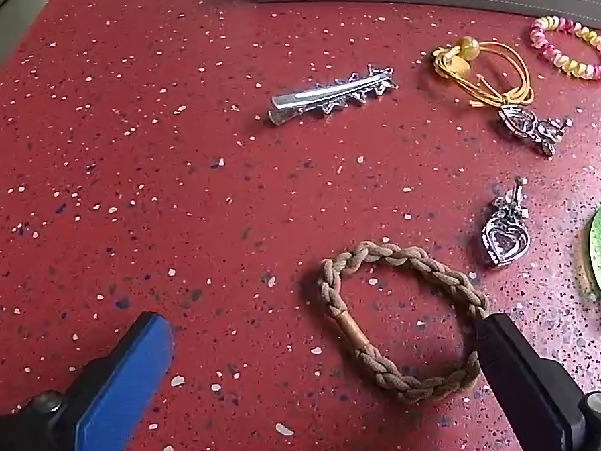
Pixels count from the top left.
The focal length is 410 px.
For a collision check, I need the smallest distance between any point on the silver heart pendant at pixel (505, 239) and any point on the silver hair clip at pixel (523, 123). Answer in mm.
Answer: 35
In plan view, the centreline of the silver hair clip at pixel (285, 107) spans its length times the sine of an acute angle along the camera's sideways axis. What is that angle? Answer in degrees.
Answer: 63
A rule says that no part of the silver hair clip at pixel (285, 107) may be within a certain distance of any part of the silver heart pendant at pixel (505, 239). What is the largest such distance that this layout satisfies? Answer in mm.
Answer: 71
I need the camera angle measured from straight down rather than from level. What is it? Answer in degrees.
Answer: 30
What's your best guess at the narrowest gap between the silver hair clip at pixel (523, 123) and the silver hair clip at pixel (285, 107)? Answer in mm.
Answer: 50
